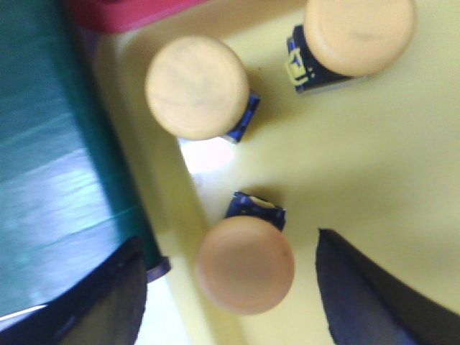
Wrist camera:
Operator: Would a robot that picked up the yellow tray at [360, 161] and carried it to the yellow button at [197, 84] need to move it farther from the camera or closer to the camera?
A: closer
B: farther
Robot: A
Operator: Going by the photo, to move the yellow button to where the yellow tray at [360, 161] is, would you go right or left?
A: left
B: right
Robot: B
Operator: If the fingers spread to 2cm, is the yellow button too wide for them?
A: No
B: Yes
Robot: B
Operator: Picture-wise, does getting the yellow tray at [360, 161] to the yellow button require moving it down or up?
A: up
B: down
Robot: A
